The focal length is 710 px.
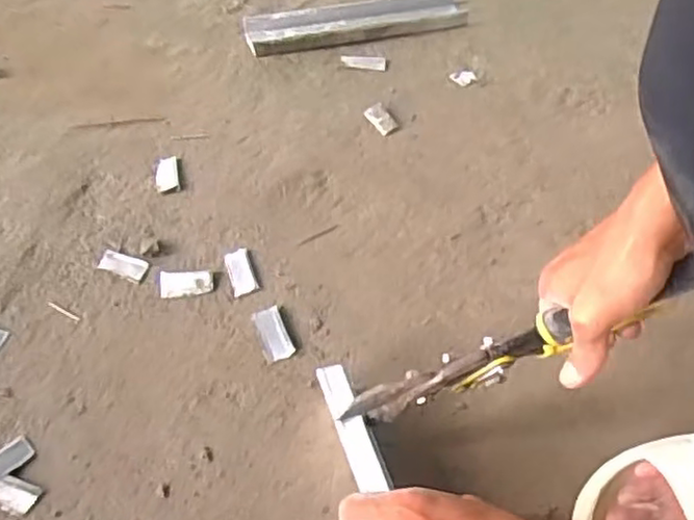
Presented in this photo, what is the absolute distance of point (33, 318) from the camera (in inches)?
21.61

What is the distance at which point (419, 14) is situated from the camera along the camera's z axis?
801 millimetres

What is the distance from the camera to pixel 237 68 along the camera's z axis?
75.7 cm

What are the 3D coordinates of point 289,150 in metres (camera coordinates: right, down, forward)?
(-0.054, -0.103, 0.665)

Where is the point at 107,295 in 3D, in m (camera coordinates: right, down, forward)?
(-0.192, 0.029, 0.570)

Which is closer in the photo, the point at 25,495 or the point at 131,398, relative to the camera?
the point at 25,495

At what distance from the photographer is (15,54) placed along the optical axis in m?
0.753

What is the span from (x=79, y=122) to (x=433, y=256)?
1.210 ft

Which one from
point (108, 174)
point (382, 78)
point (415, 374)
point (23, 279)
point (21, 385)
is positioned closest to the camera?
point (415, 374)

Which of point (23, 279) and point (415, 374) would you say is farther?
point (23, 279)

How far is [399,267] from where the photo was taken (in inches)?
23.42

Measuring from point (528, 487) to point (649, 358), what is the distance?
0.149m

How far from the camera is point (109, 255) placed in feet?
1.930

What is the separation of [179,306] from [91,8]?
1.450 ft

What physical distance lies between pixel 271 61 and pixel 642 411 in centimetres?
50.2

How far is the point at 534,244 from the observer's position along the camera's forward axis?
0.606 m

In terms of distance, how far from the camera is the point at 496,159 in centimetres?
66.6

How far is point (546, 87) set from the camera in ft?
2.389

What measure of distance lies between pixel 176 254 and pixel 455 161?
0.269 meters

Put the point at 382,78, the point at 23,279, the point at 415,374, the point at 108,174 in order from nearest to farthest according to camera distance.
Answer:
the point at 415,374 < the point at 23,279 < the point at 108,174 < the point at 382,78

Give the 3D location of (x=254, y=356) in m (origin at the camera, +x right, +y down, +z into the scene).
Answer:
(-0.070, 0.073, 0.539)

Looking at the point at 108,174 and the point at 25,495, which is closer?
the point at 25,495

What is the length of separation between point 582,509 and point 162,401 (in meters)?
0.296
